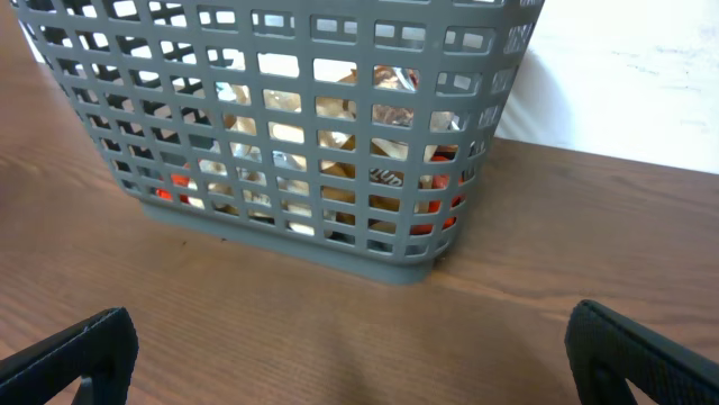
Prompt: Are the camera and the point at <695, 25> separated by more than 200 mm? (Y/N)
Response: Y

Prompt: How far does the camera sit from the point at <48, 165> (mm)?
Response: Around 467 mm

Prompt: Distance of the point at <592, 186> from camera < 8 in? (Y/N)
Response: N

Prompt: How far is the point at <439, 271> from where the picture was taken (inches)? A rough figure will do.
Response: Around 13 in

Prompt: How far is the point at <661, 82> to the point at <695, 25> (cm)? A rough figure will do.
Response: Around 7 cm

